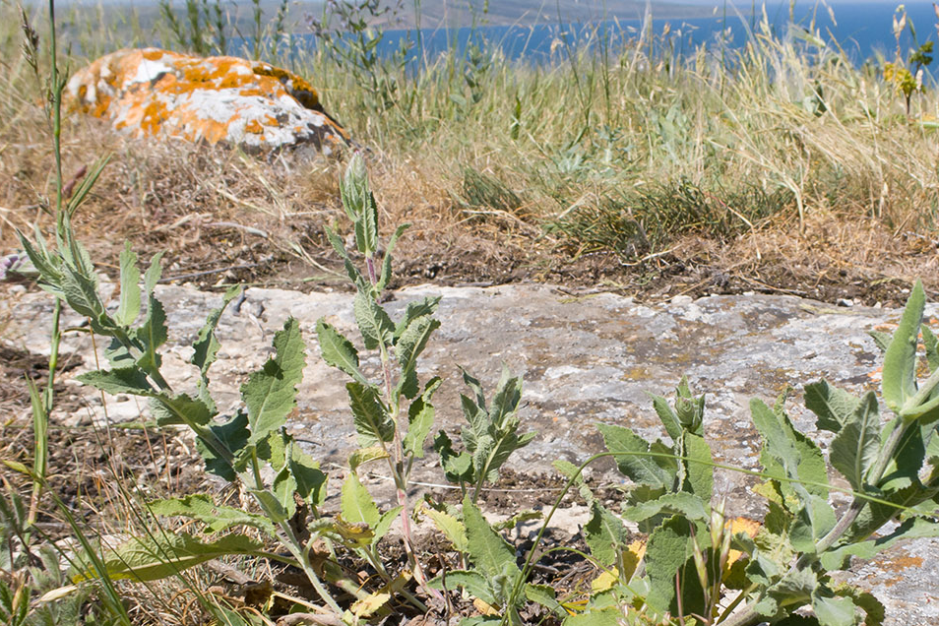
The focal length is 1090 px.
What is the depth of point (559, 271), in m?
1.04
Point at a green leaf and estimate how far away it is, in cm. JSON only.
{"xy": [168, 555], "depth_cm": 49.4}
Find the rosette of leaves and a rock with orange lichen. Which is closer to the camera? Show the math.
Rosette of leaves: at (806, 486), depth ≈ 42.6 cm
Rock with orange lichen: at (204, 98), depth ≈ 145.0 cm
Depths: 42.6 < 145.0
Closer to the camera: rosette of leaves
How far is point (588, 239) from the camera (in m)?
1.09
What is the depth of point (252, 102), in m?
1.45
